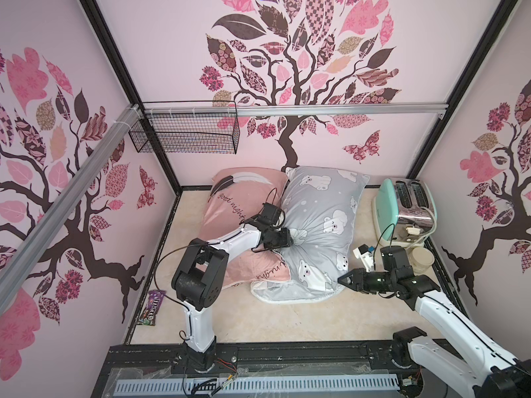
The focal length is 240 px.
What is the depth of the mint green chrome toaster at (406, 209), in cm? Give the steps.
Opposite edges: (376, 209), (437, 209)
Physical span ~ 23.5 cm
Apparent span = 437 - 376 = 61 px
Distance = focal length * physical span / apparent span = 240 * 23.5 / 61 = 92.5 cm
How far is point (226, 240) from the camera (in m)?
0.578
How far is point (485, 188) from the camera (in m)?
0.802
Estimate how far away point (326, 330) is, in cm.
81.4
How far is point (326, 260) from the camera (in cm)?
80.8
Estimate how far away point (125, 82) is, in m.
0.835
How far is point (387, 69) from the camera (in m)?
0.860
